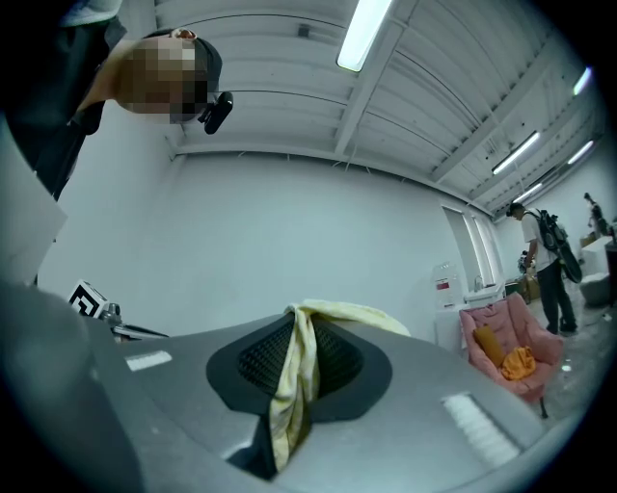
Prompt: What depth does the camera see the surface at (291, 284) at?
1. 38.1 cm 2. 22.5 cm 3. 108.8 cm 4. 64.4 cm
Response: 3.

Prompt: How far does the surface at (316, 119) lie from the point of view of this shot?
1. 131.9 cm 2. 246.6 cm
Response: 1.

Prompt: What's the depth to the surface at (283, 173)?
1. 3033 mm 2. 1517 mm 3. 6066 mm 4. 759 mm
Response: 2.

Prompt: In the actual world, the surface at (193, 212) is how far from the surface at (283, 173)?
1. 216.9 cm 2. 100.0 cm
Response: 2.

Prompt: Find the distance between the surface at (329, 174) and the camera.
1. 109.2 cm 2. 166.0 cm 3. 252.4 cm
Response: 2.

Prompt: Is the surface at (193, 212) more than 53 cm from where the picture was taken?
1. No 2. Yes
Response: 2.

